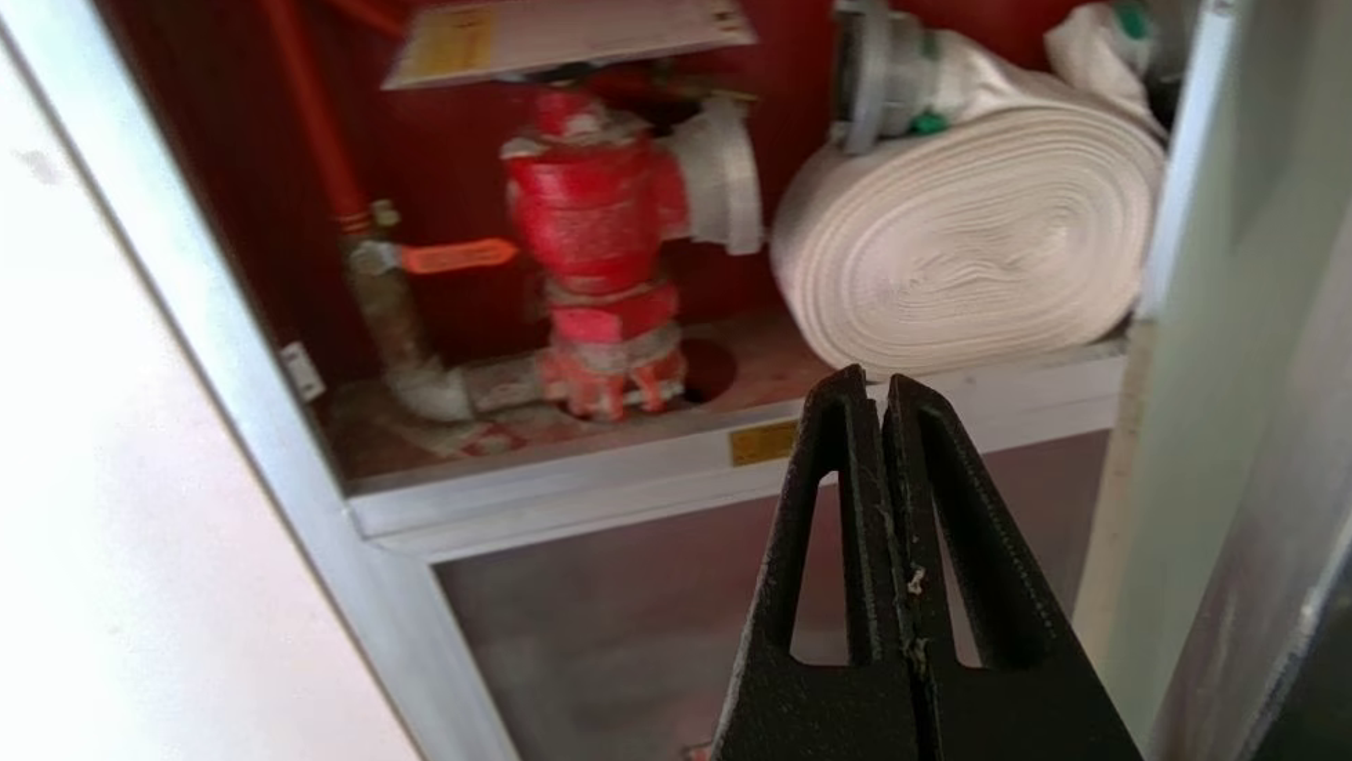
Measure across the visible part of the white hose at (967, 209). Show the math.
Real size ≈ 26.2 cm
Endpoints: (786, 194), (1151, 225)
Size in pixels = √((1151 − 786)² + (225 − 194)²) = 366 px
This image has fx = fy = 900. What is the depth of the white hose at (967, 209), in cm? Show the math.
Distance = focal length × real size / size in pixels = 900 × 26.2 / 366 = 64.4 cm
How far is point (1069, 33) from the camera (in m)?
0.634
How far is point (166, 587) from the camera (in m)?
0.893
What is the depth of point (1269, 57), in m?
0.499
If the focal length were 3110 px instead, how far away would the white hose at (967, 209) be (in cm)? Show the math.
Distance = focal length × real size / size in pixels = 3110 × 26.2 / 366 = 222.6 cm
